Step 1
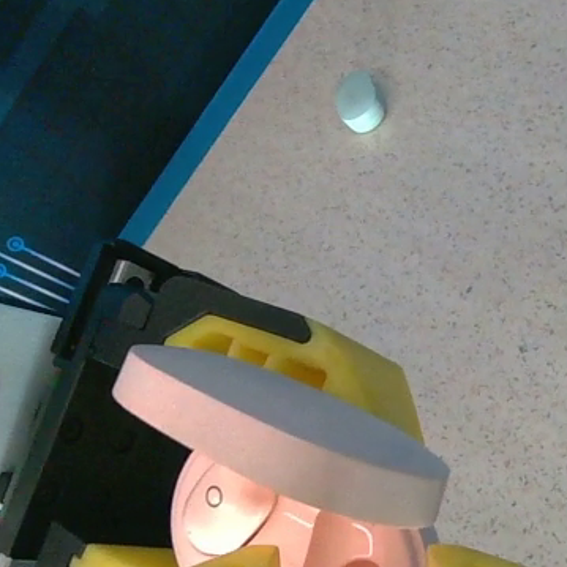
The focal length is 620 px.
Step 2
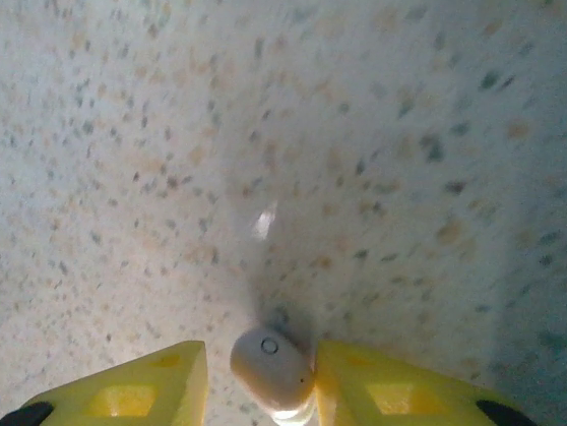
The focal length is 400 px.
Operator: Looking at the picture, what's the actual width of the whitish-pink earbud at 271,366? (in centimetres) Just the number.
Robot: 1.5
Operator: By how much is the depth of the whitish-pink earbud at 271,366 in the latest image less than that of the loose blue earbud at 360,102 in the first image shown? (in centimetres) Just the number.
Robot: 45.9
